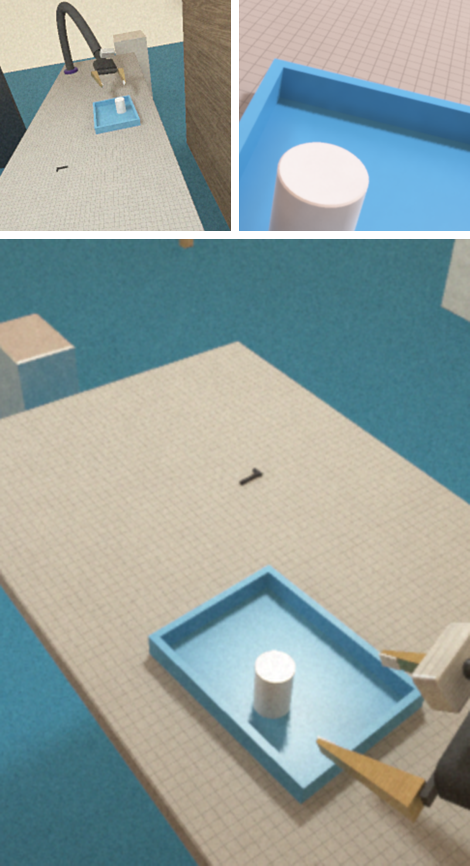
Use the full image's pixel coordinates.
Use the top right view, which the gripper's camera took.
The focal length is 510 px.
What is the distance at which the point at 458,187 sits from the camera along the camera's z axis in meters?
0.28

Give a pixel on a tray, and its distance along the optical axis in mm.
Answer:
[414, 221], 257 mm

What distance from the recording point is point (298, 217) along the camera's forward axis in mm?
185

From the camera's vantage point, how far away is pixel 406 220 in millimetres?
256

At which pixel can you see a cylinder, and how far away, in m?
(314, 215), 0.183 m

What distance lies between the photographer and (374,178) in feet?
0.91

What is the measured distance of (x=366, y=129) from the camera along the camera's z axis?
310mm

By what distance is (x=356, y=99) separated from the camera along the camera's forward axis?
0.31m

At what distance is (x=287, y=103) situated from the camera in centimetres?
31.5

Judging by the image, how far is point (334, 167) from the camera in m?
0.20
